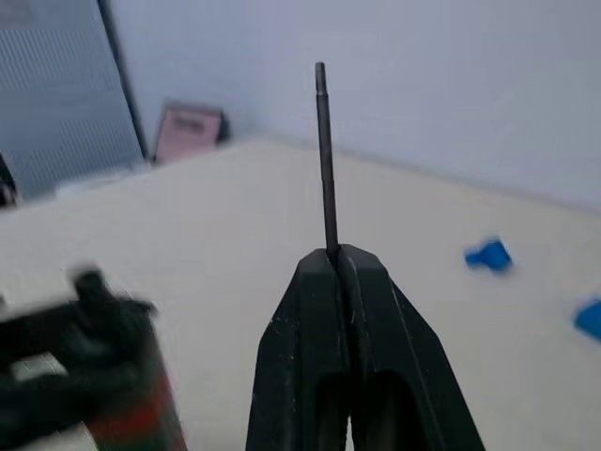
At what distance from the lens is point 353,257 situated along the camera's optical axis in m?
0.084

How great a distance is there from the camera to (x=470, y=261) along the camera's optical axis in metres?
0.415

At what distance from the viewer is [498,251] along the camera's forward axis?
1.303 ft

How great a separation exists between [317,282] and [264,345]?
17 millimetres

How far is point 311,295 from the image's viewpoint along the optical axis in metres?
0.072

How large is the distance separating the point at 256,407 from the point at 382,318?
26mm

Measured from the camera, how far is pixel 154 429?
0.138 metres

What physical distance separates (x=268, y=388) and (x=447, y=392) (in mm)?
29

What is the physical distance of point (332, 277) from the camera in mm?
77

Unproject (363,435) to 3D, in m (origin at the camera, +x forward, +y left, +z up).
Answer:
(0.064, -0.012, -0.036)

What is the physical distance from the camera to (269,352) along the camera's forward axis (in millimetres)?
64

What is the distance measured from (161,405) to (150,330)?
0.095 feet

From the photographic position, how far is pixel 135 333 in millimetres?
132

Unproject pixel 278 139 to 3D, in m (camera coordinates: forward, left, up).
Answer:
(0.869, 0.041, 0.203)

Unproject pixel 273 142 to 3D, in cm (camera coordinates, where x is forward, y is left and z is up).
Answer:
(85.0, 5.1, 19.2)

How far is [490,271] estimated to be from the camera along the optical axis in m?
0.402
